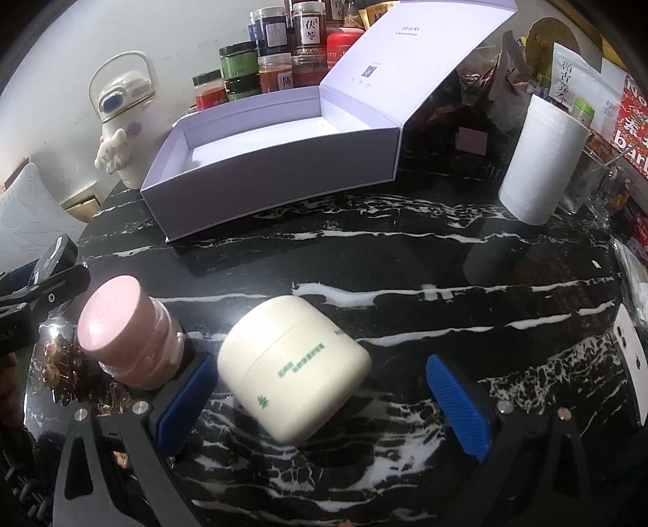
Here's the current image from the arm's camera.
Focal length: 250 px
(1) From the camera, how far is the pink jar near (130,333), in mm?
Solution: Its depth is about 90 millimetres.
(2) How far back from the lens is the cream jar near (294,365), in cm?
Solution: Around 7.8 centimetres.
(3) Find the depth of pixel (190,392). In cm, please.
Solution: About 8.0 centimetres from the camera.
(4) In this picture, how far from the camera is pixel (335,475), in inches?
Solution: 3.8 inches from the camera.
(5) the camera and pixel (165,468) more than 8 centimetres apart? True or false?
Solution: False.
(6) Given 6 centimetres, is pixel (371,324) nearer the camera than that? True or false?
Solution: False.
